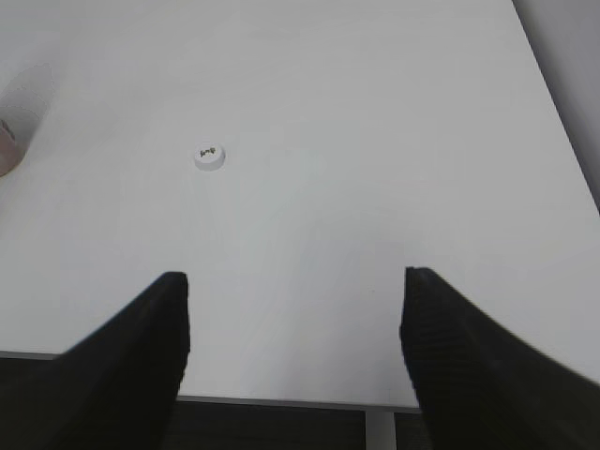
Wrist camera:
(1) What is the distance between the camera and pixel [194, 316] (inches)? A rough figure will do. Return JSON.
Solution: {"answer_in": 14}
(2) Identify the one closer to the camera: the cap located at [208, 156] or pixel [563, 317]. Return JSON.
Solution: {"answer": "pixel [563, 317]"}
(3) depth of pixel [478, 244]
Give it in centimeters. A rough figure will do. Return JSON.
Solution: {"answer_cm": 39}
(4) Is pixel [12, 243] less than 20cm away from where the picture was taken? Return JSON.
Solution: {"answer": false}
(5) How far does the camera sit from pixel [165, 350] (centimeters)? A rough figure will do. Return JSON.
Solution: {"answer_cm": 10}
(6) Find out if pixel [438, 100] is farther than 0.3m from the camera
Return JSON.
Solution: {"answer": true}
